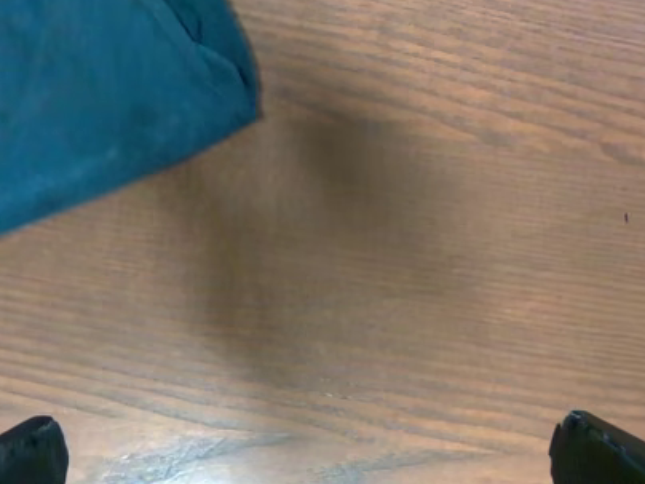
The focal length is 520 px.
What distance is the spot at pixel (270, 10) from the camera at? The depth is 331 mm.
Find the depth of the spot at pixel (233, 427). The camera is 266 mm from the spot at pixel (233, 427).
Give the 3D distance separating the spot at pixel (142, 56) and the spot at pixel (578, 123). About 267 mm, straight-line.
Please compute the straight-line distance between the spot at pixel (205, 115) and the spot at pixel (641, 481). approx 246 mm
